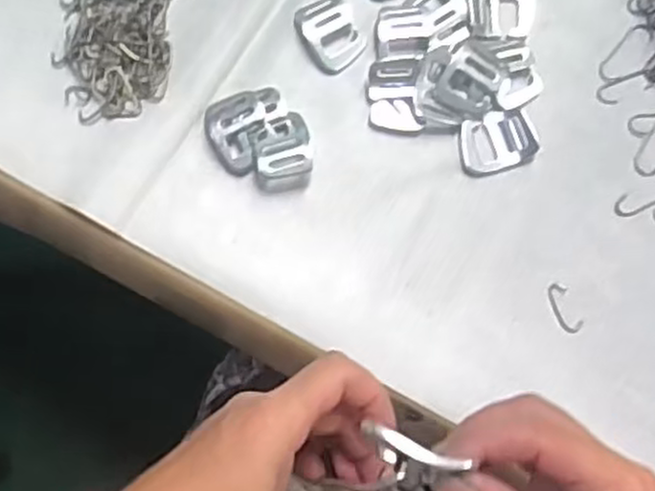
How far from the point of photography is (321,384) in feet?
1.034

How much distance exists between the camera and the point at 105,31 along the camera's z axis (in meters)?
0.445

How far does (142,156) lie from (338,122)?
117mm

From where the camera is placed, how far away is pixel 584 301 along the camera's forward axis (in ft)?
1.404

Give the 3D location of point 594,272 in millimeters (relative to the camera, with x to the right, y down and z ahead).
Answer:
(153, 15, 433)

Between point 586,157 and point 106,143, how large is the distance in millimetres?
283

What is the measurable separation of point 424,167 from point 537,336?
11.6 centimetres

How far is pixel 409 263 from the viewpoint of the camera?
0.427 metres

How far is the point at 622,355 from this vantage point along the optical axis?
42.4 cm

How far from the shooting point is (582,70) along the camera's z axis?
0.461m

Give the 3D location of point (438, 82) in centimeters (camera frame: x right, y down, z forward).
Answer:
(6.6, -9.7, 44.2)

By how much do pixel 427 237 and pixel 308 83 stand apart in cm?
11.7

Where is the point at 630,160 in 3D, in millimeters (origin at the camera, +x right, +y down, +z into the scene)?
(181, -52, 448)

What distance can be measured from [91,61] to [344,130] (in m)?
0.157

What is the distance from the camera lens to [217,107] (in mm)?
435

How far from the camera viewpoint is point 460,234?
432mm

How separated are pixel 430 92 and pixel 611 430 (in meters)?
0.216

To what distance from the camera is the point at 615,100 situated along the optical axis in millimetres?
458
